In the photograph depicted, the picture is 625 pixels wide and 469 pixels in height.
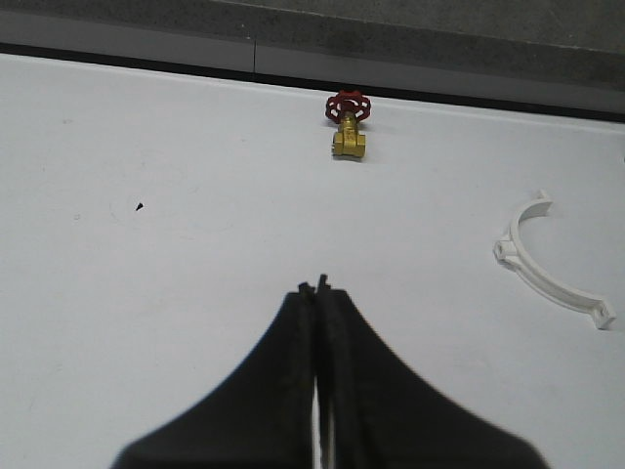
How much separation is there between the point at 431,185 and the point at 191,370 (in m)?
0.306

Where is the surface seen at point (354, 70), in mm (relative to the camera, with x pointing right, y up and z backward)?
(50, 176, -596)

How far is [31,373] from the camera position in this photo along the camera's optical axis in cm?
32.3

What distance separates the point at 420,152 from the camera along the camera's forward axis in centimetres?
54.6

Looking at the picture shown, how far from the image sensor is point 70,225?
1.353 ft

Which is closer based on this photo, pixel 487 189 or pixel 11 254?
pixel 11 254

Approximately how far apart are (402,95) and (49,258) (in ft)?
1.459

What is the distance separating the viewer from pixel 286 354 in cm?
9.1

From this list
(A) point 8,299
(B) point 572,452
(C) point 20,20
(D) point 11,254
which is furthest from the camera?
(C) point 20,20

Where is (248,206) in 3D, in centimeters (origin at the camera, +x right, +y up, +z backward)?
(-6.2, 0.6, -45.6)

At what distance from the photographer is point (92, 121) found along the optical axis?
510 millimetres

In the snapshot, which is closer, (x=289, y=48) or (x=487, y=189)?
(x=487, y=189)

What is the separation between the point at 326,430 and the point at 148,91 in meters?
0.532

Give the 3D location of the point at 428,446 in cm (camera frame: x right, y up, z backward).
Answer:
(1.5, -2.9, -6.1)

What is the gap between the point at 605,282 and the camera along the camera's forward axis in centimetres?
44.4

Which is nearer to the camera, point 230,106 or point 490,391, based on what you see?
point 490,391

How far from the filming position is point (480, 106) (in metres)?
0.630

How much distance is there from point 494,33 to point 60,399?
0.555 m

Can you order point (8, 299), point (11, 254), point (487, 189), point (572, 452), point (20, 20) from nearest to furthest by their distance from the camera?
point (572, 452), point (8, 299), point (11, 254), point (487, 189), point (20, 20)

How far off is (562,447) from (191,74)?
533 millimetres

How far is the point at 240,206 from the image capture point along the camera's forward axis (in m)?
0.454

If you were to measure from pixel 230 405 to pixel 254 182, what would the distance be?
41.5cm

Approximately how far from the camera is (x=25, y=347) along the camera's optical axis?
0.335 meters
